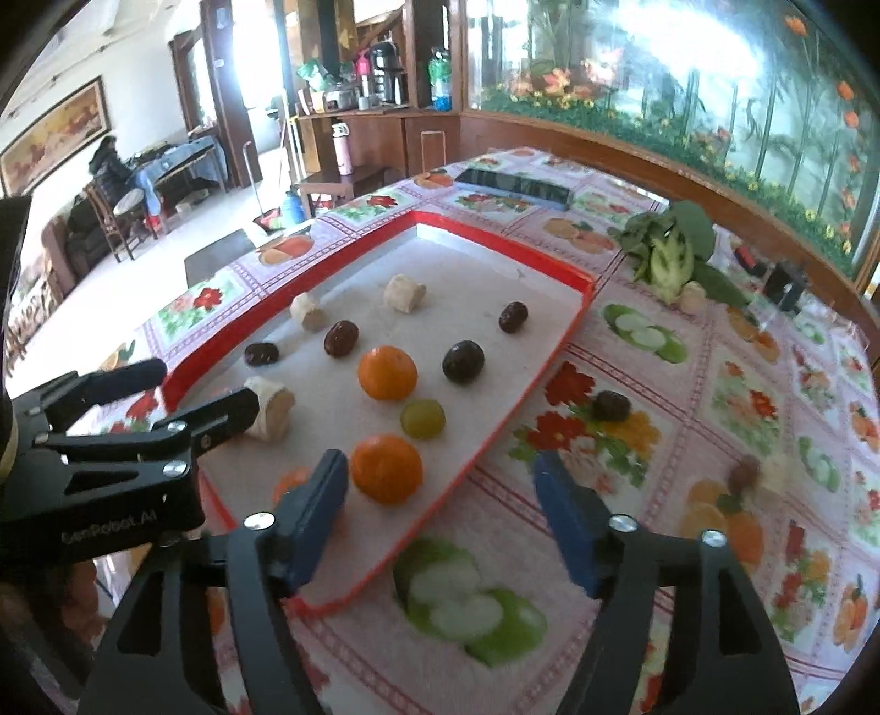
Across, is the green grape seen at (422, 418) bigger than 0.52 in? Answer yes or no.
yes
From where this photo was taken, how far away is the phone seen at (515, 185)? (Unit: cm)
around 41.9 cm
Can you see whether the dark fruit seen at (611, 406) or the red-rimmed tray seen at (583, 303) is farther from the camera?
the red-rimmed tray
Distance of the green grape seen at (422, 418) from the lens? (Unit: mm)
around 186 mm
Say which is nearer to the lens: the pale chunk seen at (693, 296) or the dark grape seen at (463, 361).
the dark grape
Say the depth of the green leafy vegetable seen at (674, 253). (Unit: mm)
around 267 mm
